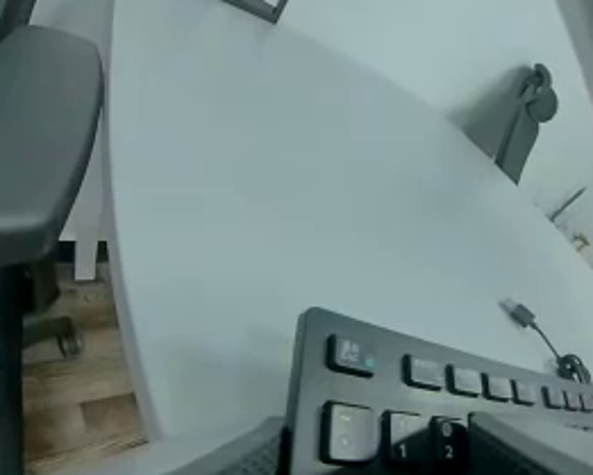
the spot at pixel (173,346) camera distance: 5 in
the spot at pixel (460,182) distance from lens: 19 in
the keys at (410,460) ↔ the spot at pixel (119,357) distance: 35 in
